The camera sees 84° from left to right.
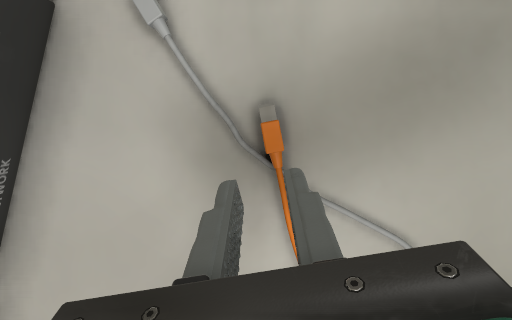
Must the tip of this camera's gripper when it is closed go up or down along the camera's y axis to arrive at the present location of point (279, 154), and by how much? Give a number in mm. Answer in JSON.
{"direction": "up", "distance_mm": 21}

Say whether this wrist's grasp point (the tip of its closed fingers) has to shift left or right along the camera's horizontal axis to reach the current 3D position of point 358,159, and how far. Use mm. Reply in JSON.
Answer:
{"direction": "right", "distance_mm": 76}

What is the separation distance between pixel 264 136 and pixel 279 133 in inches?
0.45

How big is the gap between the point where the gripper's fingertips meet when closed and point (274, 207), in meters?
0.071

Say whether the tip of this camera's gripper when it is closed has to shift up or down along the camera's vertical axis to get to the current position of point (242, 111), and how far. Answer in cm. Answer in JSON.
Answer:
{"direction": "up", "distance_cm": 5.5}

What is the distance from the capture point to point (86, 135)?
0.769 ft

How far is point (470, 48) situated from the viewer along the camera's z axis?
0.202 m

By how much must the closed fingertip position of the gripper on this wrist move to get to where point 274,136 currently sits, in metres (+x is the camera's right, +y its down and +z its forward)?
(0.010, -0.034, 0.046)

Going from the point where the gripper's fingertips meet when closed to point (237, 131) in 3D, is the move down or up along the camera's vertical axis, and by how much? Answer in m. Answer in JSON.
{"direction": "up", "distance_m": 0.039}

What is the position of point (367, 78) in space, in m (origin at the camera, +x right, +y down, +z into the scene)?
(0.083, -0.061, 0.210)

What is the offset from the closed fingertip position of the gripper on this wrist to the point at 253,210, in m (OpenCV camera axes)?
(-0.006, 0.025, 0.069)

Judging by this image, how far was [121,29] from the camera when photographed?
219mm

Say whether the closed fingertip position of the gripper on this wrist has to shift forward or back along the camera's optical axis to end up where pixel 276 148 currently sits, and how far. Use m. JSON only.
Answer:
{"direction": "forward", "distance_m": 0.047}

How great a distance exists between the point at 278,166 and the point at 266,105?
0.047 metres

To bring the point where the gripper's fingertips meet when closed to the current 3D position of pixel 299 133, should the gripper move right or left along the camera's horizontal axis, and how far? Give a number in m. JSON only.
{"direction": "right", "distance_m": 0.030}

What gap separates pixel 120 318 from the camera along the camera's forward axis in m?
0.071

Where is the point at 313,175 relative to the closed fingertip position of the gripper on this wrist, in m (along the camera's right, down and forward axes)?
(0.042, -0.005, 0.061)

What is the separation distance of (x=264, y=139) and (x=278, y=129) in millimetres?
13

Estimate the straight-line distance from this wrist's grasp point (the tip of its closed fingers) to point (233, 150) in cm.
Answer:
7.1

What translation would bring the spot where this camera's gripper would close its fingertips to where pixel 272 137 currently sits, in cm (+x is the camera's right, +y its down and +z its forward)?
(0.8, -3.4, 4.6)
